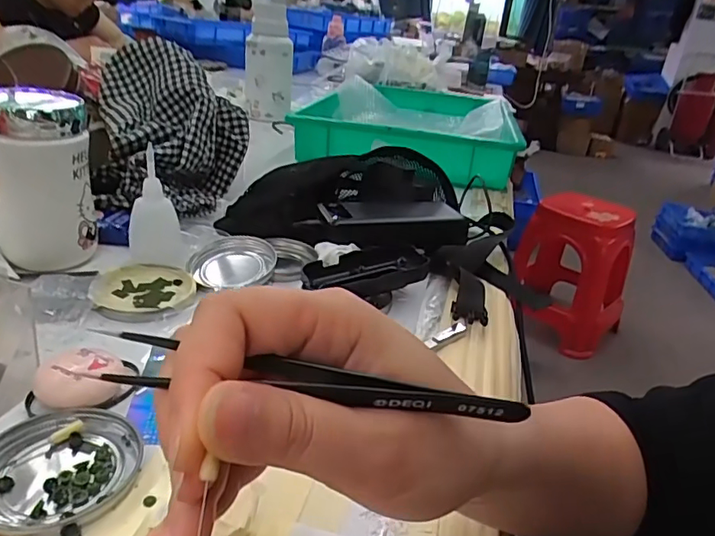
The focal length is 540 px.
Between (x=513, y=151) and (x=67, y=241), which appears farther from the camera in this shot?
(x=513, y=151)

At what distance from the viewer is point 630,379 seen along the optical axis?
1886 mm

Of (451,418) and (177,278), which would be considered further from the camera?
(177,278)

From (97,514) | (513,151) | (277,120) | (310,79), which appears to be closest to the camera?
(97,514)

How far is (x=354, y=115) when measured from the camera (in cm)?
117.8

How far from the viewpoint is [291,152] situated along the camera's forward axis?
0.881 m

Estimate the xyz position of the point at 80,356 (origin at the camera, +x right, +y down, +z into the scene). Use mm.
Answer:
(-171, 54, 330)

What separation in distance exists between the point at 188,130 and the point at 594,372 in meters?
1.673

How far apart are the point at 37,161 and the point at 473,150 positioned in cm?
54.1

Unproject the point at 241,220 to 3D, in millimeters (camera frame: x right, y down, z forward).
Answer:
(-120, -50, 556)

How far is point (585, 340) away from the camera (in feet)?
6.121

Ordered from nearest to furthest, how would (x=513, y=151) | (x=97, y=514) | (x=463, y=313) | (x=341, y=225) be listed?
(x=97, y=514), (x=463, y=313), (x=341, y=225), (x=513, y=151)

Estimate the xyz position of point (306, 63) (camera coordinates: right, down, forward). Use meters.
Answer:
(-0.206, -0.830, 2.179)

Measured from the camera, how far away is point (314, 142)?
855 mm

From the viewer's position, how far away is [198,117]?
0.595 metres

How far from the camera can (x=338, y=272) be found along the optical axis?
486 millimetres

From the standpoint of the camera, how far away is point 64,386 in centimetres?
31.2

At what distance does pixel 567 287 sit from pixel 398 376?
2280 millimetres

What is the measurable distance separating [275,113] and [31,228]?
30.10 inches

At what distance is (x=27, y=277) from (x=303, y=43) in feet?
6.672

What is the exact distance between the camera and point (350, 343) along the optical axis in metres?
0.162

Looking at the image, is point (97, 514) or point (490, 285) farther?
point (490, 285)

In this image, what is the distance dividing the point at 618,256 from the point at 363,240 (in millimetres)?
1535
